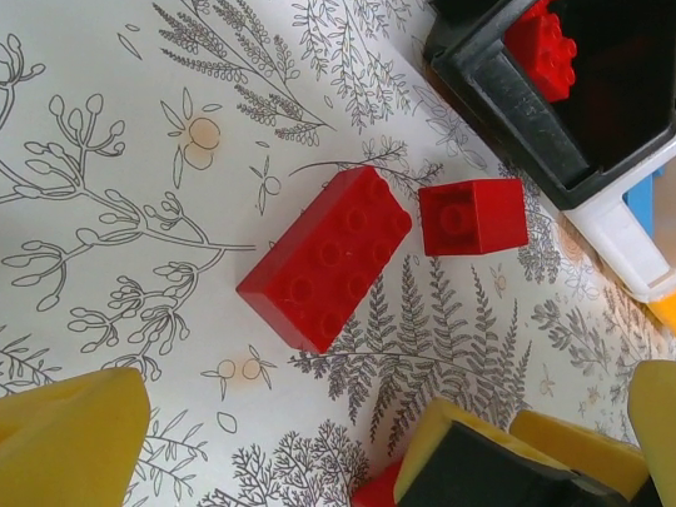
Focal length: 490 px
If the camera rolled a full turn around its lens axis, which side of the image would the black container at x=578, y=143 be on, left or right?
Right
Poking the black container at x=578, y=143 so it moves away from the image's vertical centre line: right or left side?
Left
